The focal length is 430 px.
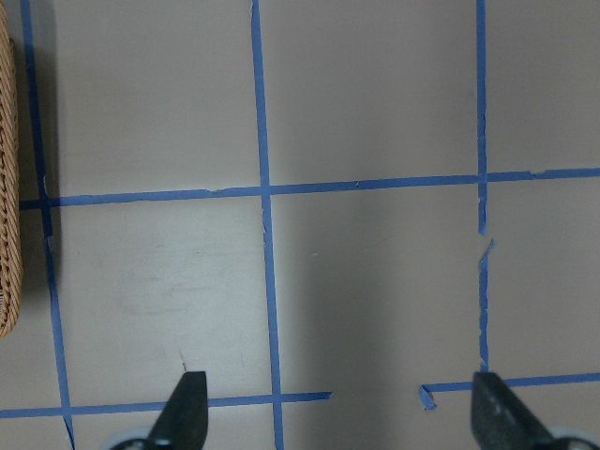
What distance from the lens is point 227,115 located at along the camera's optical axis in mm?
469

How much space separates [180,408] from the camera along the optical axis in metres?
0.12

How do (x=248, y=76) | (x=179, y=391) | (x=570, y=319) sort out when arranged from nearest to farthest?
(x=179, y=391) < (x=248, y=76) < (x=570, y=319)

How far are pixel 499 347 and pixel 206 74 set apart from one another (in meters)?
0.45

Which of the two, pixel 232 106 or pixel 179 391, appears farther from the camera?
pixel 232 106

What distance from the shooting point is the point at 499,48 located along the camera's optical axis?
1.536ft

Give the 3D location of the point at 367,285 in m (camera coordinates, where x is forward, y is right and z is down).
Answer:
(0.490, 0.074, 0.066)

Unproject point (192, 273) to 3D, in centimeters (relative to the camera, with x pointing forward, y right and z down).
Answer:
(48.5, -12.2, 5.2)

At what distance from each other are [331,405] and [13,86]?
1.540 feet

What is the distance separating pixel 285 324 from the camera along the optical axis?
1.615 ft

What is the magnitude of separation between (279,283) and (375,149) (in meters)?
0.18

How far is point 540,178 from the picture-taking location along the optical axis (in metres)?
0.48

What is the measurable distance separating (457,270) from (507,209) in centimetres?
8.7

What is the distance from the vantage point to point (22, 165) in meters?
0.47

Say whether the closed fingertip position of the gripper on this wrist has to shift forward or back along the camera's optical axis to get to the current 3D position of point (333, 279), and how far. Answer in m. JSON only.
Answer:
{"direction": "forward", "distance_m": 0.328}

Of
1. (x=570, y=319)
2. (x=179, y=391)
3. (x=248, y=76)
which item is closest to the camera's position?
(x=179, y=391)

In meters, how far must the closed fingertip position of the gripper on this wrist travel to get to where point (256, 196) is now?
0.34

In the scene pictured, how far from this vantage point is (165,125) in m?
0.47

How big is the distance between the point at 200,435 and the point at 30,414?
0.48 meters

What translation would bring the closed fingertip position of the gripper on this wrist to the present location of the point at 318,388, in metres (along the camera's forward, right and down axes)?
(0.340, 0.006, 0.129)

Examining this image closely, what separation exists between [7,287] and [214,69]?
301 millimetres

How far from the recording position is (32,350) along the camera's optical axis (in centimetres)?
48.9

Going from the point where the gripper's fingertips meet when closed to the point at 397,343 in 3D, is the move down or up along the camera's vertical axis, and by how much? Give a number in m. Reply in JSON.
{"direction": "down", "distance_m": 0.076}

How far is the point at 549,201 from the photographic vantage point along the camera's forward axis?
485 mm

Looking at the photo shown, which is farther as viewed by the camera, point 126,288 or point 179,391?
point 126,288

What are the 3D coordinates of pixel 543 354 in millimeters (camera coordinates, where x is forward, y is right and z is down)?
(502, 278, 148)

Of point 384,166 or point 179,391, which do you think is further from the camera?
point 384,166
